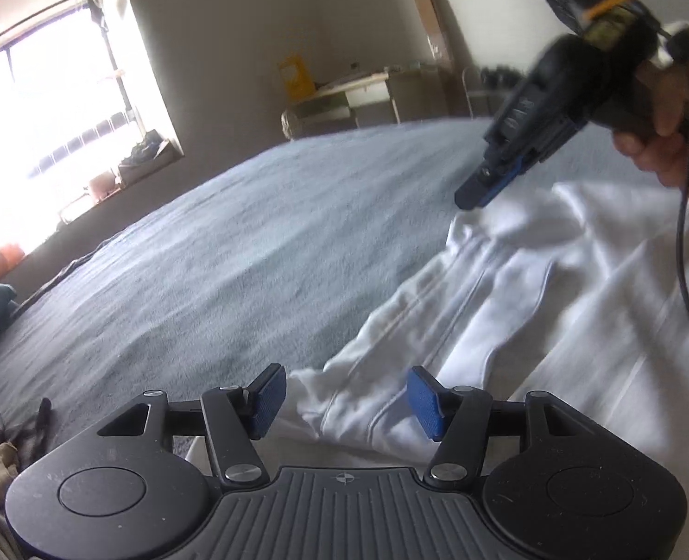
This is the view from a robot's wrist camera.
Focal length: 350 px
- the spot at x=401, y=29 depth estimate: 5 feet.
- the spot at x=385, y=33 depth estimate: 5 feet.
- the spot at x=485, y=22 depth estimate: 4 feet.
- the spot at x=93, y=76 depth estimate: 5 feet.
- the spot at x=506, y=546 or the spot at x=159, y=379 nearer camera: The spot at x=506, y=546.
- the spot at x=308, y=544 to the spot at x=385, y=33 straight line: 7 feet.
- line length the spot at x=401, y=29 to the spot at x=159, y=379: 7 feet.
